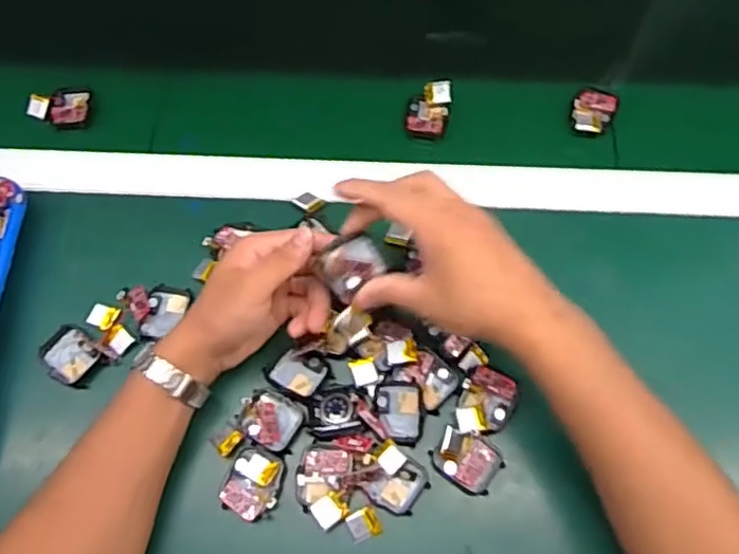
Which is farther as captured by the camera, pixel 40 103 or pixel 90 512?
pixel 40 103

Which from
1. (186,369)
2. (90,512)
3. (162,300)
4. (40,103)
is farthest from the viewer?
(40,103)

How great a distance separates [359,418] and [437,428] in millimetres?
61

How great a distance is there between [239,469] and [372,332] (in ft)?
0.45

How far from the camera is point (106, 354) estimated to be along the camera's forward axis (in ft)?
1.60

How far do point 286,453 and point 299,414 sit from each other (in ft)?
0.09

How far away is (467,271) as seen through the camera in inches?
15.05

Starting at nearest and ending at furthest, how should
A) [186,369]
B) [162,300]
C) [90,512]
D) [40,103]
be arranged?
[90,512] < [186,369] < [162,300] < [40,103]

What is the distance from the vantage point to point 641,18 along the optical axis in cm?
94.6

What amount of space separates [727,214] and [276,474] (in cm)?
41.6

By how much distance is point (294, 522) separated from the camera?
17.93 inches

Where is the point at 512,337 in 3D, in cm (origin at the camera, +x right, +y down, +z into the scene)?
(8.4, 3.6, 37.7)

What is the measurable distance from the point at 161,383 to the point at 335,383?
12.4 centimetres

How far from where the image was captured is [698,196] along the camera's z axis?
1.772 ft

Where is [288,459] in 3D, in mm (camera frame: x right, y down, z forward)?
(-59, 132, 464)

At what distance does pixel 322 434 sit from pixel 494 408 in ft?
0.41

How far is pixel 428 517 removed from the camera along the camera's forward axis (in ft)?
1.47

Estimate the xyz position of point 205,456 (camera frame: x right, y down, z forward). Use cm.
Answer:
(-11.7, 12.8, 45.7)

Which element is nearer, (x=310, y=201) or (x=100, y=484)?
(x=100, y=484)

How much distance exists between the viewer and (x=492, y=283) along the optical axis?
0.38m

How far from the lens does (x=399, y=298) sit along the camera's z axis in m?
0.41

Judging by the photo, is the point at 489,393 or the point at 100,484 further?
the point at 489,393

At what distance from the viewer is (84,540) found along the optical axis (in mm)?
381
